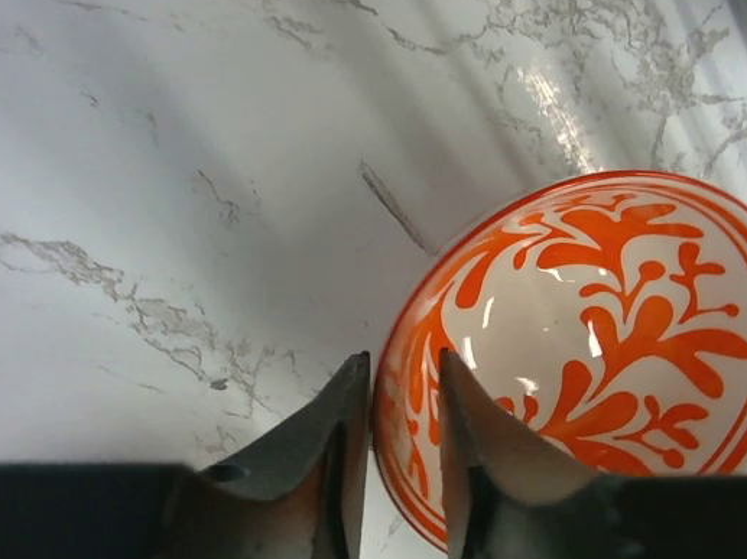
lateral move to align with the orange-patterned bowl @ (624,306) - right: 0.070 metres
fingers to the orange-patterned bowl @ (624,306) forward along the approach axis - 0.030 metres
